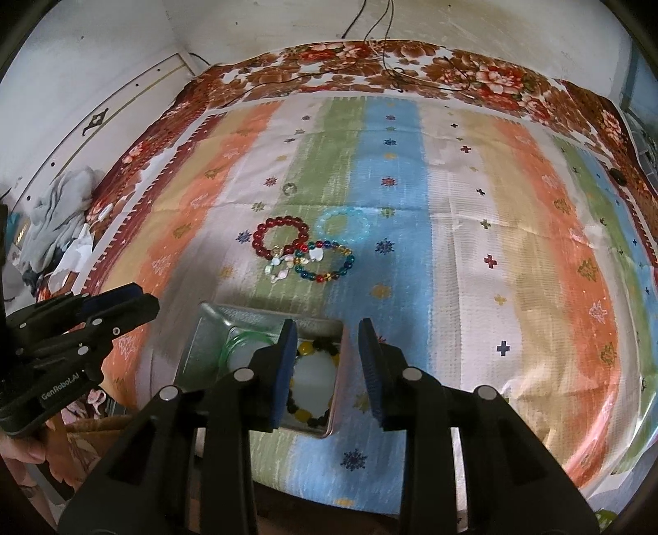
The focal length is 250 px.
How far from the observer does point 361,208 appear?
34.1 centimetres

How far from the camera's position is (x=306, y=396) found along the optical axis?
224 millimetres

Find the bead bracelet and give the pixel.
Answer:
(306, 350)

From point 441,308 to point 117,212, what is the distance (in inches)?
27.11

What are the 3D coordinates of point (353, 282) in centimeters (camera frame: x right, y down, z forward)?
(2.7, 1.8, 28.6)

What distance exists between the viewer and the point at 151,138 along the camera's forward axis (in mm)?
630

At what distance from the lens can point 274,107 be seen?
0.567 meters

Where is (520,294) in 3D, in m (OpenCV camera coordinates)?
(0.235, 0.034, 0.244)

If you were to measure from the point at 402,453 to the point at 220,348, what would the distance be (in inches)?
8.48

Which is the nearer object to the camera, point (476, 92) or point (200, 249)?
point (200, 249)

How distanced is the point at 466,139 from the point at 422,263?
323 mm

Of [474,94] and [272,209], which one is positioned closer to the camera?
[272,209]

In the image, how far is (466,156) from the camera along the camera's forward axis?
0.374 m

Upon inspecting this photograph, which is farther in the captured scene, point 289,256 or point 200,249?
point 200,249

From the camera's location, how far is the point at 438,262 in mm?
283

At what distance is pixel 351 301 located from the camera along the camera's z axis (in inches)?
10.82

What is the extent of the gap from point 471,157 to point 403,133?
0.465ft

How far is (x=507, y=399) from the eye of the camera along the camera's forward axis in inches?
7.18
